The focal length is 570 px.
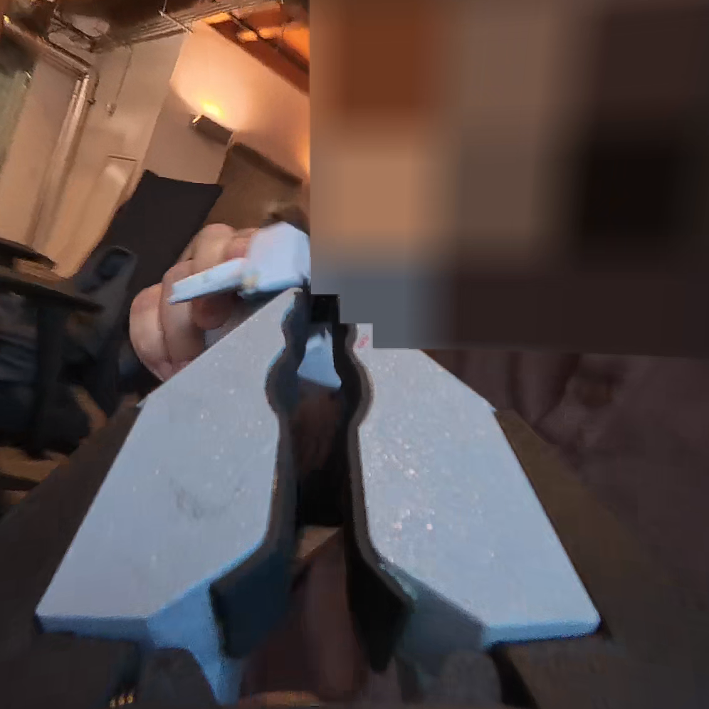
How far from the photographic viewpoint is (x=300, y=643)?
26.2cm

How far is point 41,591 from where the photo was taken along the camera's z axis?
65 millimetres

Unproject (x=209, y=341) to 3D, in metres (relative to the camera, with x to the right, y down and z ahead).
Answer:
(-0.065, -0.005, 0.252)

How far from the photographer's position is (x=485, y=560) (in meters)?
0.072

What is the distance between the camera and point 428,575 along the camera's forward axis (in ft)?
0.228

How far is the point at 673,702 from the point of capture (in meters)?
0.059

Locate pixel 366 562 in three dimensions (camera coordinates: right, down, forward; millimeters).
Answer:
(1, 26, 71)

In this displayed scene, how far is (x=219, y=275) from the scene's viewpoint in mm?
200

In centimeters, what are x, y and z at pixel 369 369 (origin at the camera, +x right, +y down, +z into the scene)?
(0.2, 0.3, 10.4)

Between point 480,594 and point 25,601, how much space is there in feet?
0.173

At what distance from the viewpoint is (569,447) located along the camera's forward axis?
24.4 cm

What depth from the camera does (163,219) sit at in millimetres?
1293

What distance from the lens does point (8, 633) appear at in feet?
0.199
